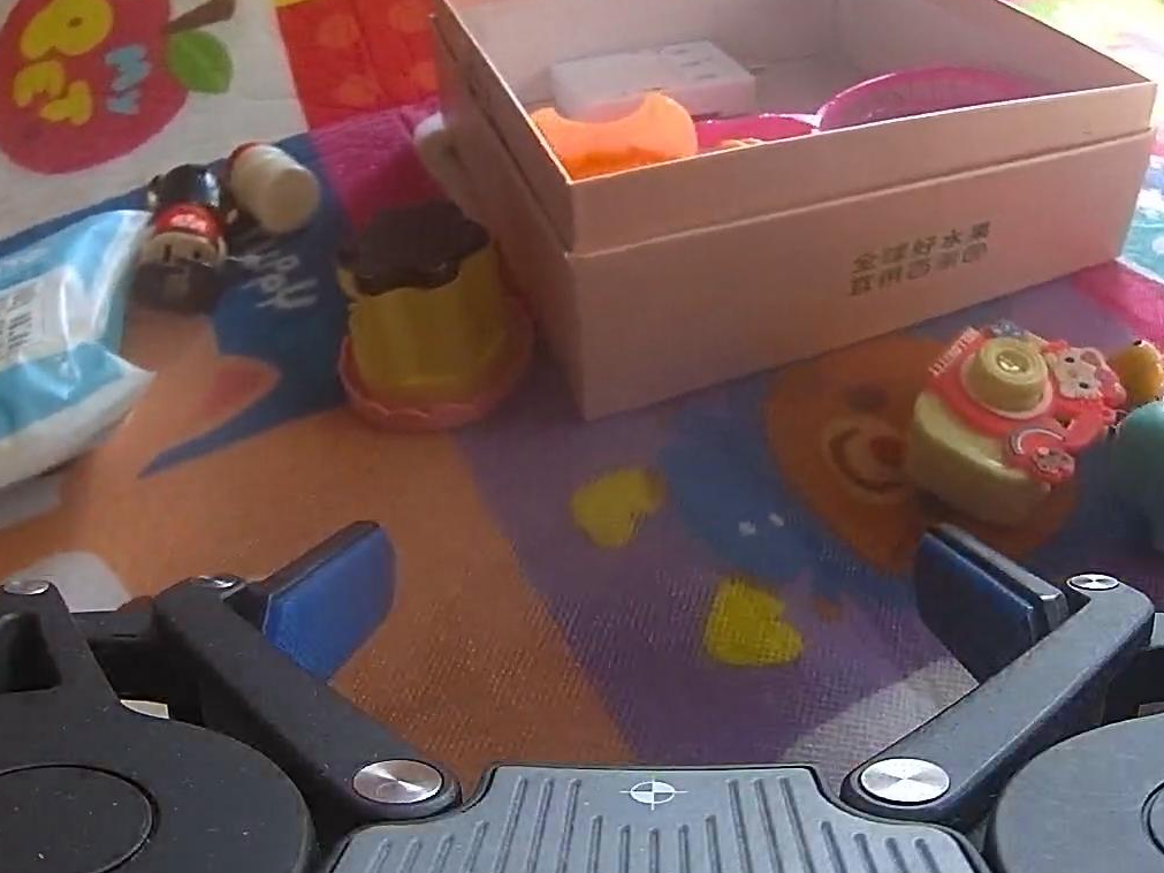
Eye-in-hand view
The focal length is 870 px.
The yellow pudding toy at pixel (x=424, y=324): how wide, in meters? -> 0.049 meters
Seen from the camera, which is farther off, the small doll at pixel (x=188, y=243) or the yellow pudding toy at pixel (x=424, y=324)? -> The small doll
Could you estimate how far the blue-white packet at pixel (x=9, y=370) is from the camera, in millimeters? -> 180 millimeters
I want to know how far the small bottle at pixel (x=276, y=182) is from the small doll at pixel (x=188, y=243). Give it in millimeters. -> 43 millimeters
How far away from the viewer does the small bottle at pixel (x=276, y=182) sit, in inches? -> 11.4 inches
